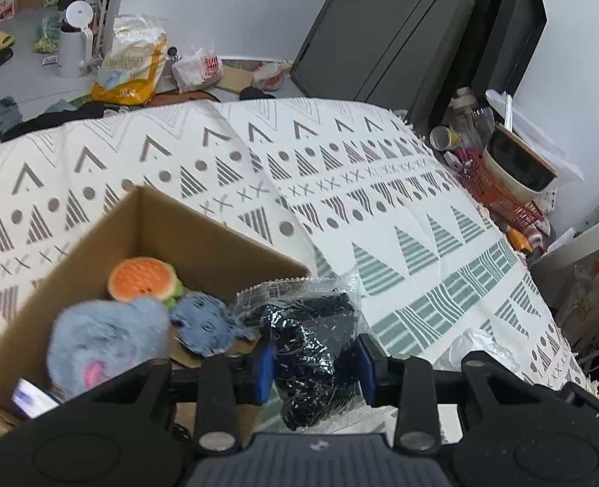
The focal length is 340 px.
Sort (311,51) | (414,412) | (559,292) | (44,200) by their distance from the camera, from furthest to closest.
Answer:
(311,51) > (559,292) > (44,200) > (414,412)

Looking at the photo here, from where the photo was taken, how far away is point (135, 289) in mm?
241

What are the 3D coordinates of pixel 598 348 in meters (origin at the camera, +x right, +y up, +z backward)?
(0.816, -0.278, -0.634)

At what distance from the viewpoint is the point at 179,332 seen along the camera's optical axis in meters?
0.245

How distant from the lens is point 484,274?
0.470m

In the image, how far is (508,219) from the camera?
1.971ft

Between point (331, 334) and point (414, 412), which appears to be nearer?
point (414, 412)

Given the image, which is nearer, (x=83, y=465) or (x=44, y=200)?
(x=83, y=465)

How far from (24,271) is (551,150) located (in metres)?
0.940

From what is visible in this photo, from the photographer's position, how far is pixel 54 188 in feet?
0.967

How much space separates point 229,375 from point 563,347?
622 millimetres

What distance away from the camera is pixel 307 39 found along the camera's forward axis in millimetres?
1442

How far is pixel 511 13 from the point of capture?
494 mm

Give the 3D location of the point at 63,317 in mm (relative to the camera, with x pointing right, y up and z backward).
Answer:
(-152, -45, -178)

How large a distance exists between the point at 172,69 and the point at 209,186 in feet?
3.401

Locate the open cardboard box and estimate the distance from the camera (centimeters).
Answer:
(147, 224), 25.3 centimeters

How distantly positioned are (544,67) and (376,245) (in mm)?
866

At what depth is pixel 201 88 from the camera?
47.67 inches
